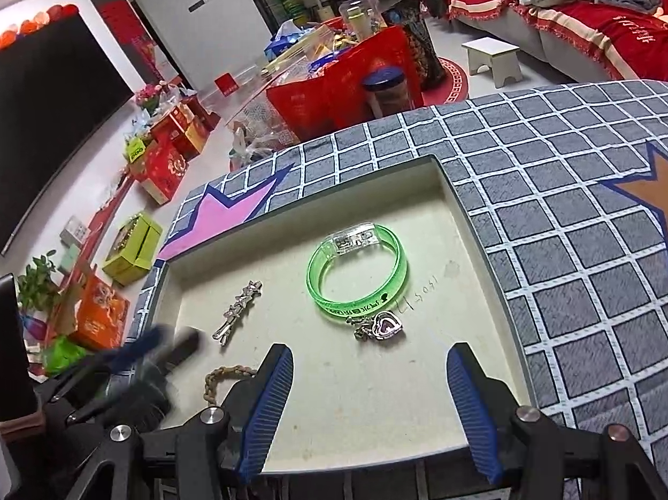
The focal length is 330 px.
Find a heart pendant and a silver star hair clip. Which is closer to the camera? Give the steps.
Heart pendant: pixel (384, 325), depth ≈ 21.1 cm
Silver star hair clip: pixel (237, 312), depth ≈ 26.4 cm
Comparison: 21.1 < 26.4
Answer: heart pendant
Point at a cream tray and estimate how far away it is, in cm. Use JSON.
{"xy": [335, 417], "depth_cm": 18.9}
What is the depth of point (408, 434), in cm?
17.0
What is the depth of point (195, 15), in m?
2.996
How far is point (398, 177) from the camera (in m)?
0.264
